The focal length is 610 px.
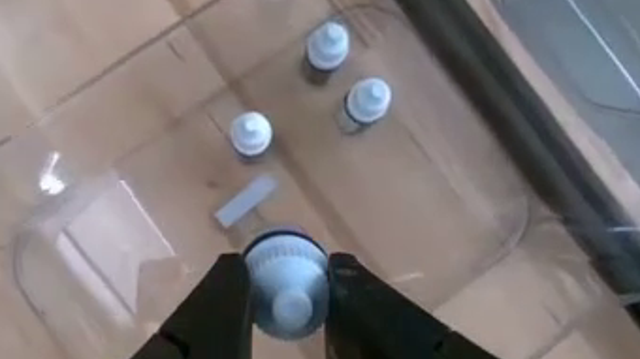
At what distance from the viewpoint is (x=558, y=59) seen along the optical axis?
0.320m

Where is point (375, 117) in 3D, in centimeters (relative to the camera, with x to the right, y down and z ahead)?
(2.3, -2.7, 27.1)

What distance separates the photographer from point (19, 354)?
270 millimetres

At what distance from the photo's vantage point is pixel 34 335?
0.892 ft

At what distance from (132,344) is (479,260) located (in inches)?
6.71

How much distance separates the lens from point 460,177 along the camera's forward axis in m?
0.309

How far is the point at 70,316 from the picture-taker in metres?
0.275

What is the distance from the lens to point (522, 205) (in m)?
0.313

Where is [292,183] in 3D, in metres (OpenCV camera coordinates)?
(-0.014, 0.002, 0.297)

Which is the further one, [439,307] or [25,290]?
[439,307]

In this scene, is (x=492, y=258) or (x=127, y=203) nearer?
(x=127, y=203)

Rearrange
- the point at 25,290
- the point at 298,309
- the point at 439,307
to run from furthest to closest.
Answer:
the point at 439,307 > the point at 25,290 > the point at 298,309

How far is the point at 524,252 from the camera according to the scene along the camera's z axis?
1.020 feet

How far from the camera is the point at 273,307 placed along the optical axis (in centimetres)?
10.0

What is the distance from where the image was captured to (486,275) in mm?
307

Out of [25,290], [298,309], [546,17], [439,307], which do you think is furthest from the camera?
[546,17]

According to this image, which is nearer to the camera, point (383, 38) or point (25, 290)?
point (25, 290)

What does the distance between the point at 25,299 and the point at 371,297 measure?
0.787 ft

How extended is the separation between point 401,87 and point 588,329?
0.146 metres

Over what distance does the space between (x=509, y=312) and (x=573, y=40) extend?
139 mm

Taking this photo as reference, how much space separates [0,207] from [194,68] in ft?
0.380

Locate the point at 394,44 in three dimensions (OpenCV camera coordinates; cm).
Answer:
(3.6, -6.7, 31.0)
